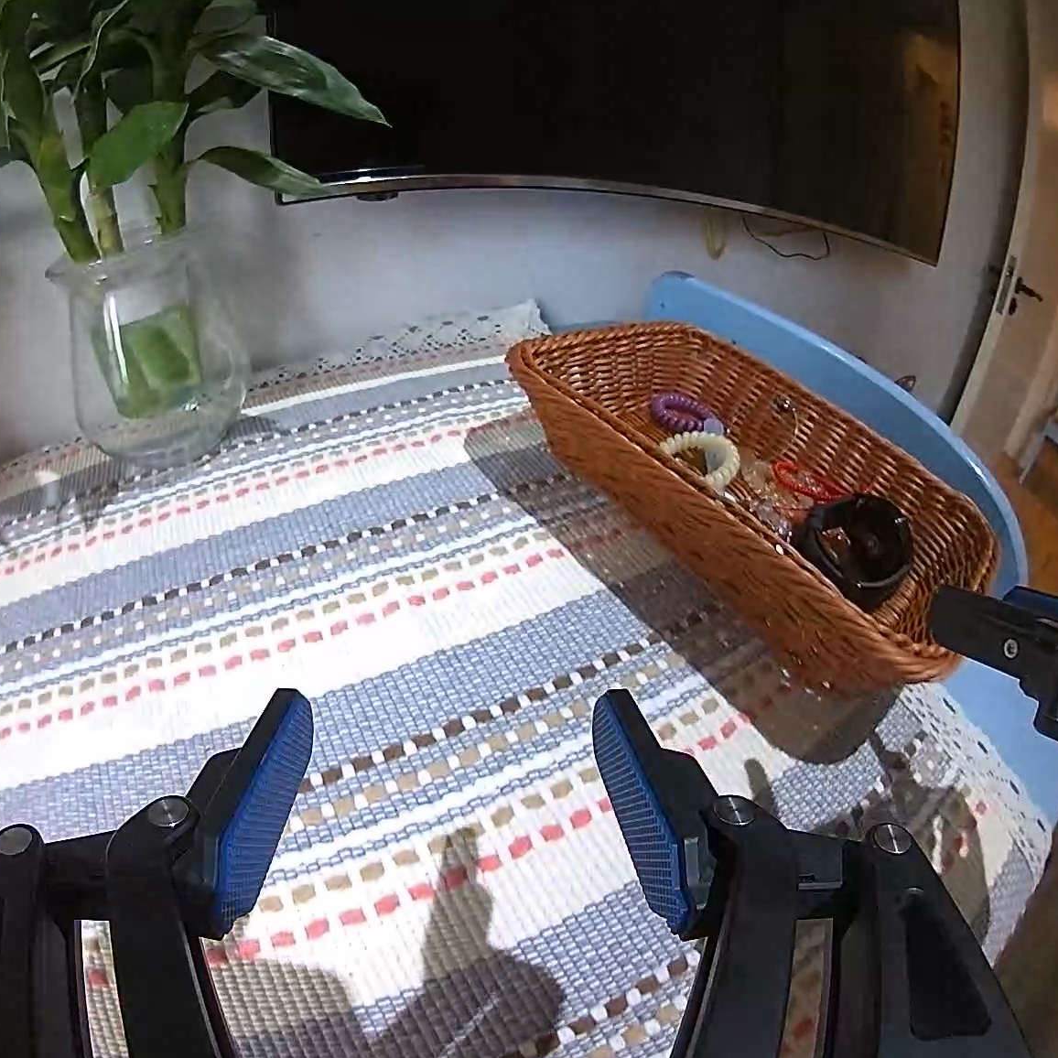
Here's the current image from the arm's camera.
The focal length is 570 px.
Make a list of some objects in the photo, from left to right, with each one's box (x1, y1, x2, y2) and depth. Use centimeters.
- glass vase: [47, 228, 250, 469], 30.9 cm
- brown wicker basket: [508, 323, 997, 693], 35.9 cm
- blue chair: [644, 273, 1029, 597], 35.1 cm
- purple coil hair tie: [650, 392, 715, 434], 38.0 cm
- cream coil hair tie: [660, 432, 740, 493], 29.1 cm

